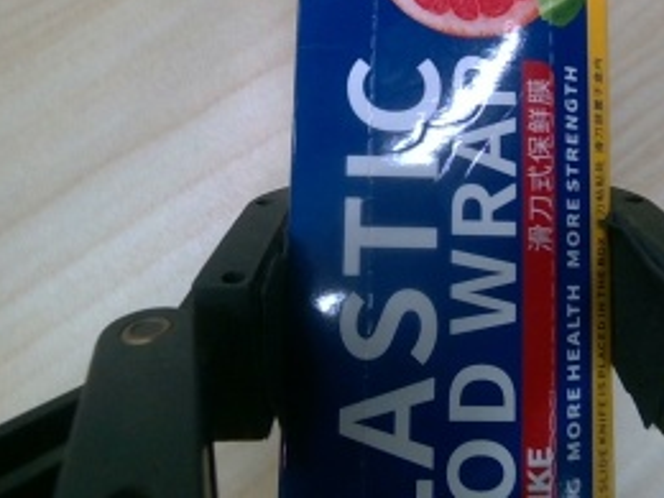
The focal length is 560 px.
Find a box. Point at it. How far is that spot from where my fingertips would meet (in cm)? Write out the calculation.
Where the fingertips would meet: pixel (438, 228), depth ≈ 11.4 cm
Box: pixel (448, 397), depth ≈ 8.1 cm
Ahead = object depth − fingertip depth = 8.1 − 11.4 = -3.3 cm
Right of the fingertips ≈ -0.1 cm
Down from the fingertips ≈ 2.3 cm
Total distance = √(ahead² + right² + down²) = √((-3.3)² + (-0.1)² + 2.3²) = 4.0 cm
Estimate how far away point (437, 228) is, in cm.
8.5
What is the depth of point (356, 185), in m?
0.086
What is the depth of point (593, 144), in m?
0.088
